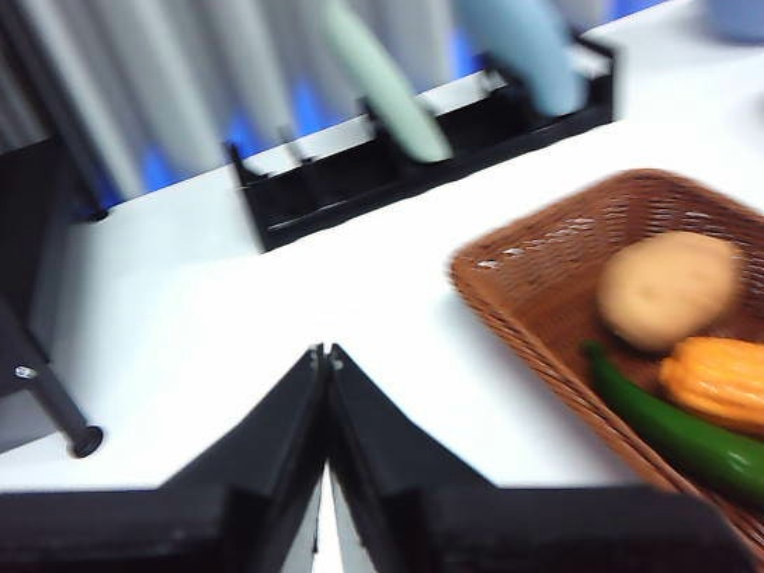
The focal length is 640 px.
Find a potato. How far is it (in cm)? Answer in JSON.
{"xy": [666, 288], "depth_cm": 40.6}
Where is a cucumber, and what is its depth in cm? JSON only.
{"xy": [673, 426], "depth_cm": 35.0}
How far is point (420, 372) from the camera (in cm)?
48.1
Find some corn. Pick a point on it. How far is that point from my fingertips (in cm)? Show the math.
Where the fingertips would meet: pixel (324, 365), depth ≈ 13.3 cm
Corn: pixel (721, 381), depth ≈ 34.6 cm
Forward = object depth - fingertip depth = 34.6 - 13.3 = 21.3 cm
Right of the fingertips ≈ 21.4 cm
Down from the fingertips ≈ 5.1 cm
Distance = √(forward² + right² + down²) = √(21.3² + 21.4² + 5.1²) = 30.6 cm
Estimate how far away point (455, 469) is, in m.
0.082
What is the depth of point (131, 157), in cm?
83.1
